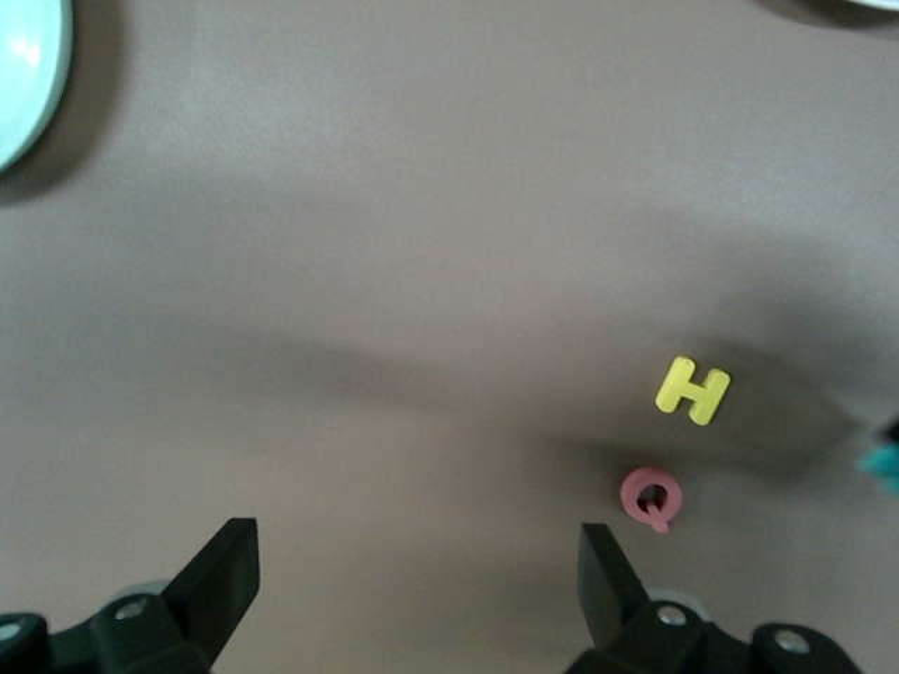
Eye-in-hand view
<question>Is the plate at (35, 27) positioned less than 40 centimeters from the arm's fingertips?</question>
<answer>yes</answer>
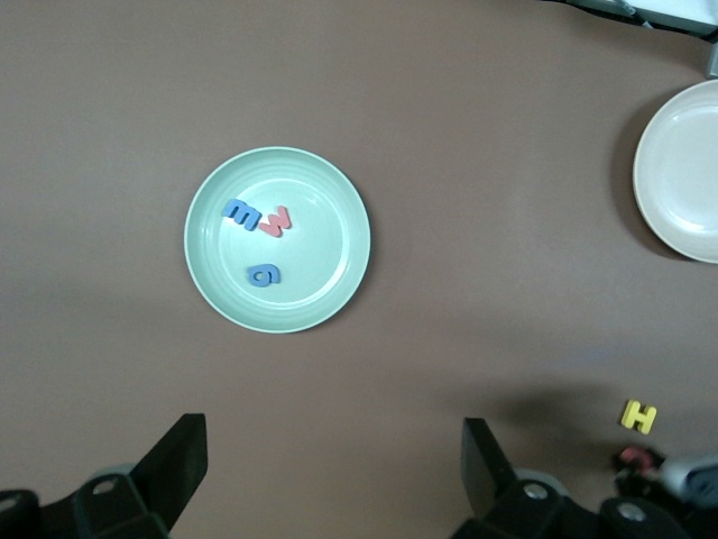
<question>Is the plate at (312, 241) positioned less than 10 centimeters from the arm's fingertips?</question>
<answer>no</answer>
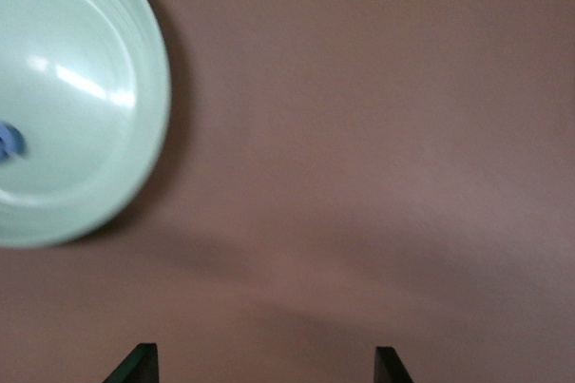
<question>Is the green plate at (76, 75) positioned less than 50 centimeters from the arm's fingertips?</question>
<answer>yes</answer>
